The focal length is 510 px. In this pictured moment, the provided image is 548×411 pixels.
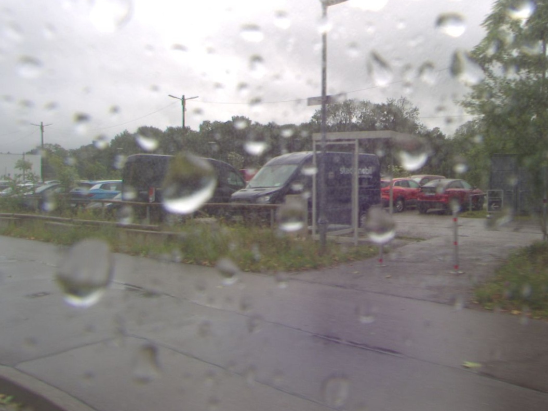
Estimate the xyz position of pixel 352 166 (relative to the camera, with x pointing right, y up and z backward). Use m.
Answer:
(2.11, 1.01, -13.47)

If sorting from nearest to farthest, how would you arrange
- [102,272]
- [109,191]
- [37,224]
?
[102,272] → [37,224] → [109,191]

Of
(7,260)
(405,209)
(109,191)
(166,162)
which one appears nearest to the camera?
(7,260)

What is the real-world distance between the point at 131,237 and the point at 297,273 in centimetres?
484

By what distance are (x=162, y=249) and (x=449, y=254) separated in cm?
555

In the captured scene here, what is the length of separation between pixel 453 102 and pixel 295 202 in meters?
4.40

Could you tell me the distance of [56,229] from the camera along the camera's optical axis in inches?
540

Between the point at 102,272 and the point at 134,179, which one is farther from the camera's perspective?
the point at 134,179

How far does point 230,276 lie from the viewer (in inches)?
303

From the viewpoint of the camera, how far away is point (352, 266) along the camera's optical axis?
8527mm

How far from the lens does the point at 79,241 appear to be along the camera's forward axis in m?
11.8

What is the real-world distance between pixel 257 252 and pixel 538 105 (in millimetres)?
6157

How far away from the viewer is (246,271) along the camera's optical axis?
307 inches

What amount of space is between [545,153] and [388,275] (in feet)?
13.2

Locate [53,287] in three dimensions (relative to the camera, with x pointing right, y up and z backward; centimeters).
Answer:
(-281, -101, -703)

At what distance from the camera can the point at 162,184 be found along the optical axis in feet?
57.9

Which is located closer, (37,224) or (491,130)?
(491,130)

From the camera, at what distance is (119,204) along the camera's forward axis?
16.3m

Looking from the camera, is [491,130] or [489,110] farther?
[491,130]

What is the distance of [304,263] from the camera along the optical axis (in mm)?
8151

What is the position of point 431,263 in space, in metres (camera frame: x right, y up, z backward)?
(2.75, -0.97, -8.63)

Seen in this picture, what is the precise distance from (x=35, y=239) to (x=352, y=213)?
789 cm

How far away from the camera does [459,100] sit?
1152cm
